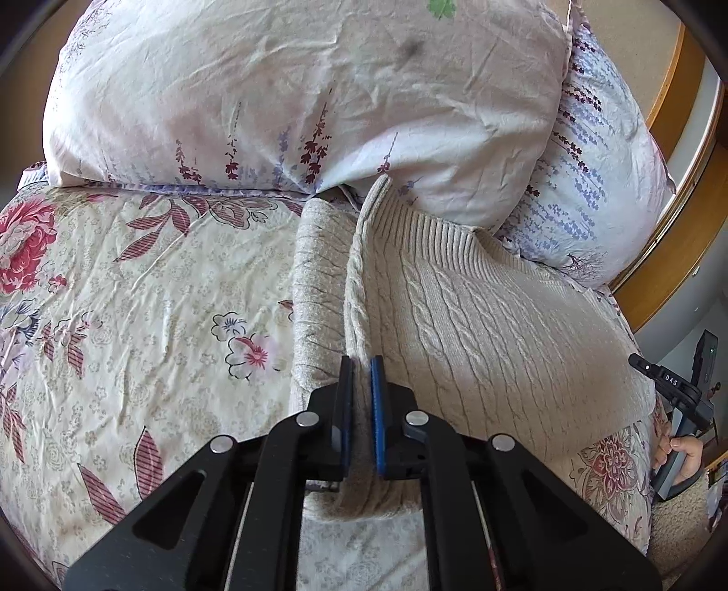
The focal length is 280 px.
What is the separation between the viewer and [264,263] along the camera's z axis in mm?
173

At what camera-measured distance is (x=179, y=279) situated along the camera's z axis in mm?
141

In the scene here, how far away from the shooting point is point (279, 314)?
154mm

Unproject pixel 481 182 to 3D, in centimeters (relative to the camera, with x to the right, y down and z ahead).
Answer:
(10.6, -10.3, 21.9)

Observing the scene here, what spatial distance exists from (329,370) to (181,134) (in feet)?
0.590

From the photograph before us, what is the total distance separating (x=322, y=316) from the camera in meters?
0.143

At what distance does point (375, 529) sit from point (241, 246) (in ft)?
0.594

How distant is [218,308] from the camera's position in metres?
0.141

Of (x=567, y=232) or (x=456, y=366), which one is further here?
(x=567, y=232)

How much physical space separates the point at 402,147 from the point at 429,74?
63 mm

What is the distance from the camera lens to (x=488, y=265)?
0.263m

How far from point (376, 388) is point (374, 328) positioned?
2.40 inches

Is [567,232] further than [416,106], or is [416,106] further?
[567,232]

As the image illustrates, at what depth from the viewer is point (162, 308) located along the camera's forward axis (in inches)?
4.96

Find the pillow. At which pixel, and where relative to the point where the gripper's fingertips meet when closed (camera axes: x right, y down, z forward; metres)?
[296,91], offset (-0.042, -0.167, 0.011)

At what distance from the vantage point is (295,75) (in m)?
0.132

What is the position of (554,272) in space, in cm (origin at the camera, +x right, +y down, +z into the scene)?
(31.4, -4.0, 37.7)

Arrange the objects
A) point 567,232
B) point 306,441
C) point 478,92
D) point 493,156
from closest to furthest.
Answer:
1. point 306,441
2. point 478,92
3. point 493,156
4. point 567,232
